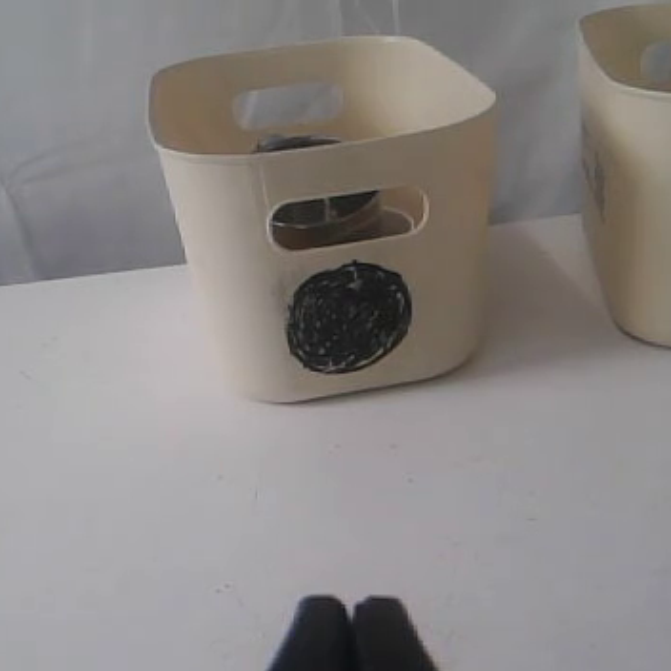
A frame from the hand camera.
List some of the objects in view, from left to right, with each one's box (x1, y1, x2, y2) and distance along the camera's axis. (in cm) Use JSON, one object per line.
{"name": "beige storage bin", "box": [149, 36, 494, 402], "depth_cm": 46.9}
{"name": "black round object", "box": [255, 135, 379, 229], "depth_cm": 47.9}
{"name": "black round object", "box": [286, 261, 412, 374], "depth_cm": 49.1}

